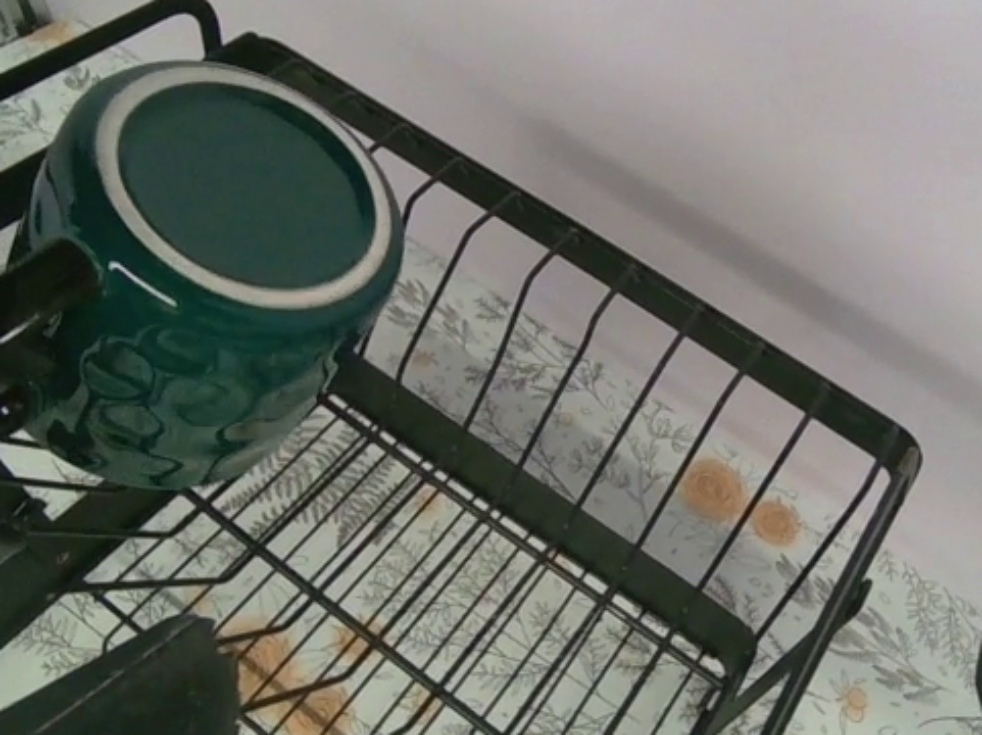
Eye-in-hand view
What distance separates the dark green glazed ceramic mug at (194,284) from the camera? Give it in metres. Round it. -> 0.20
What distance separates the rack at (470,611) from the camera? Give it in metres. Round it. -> 0.45
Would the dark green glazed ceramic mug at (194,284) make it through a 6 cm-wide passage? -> no
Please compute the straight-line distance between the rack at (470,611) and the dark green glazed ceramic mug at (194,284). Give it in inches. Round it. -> 11
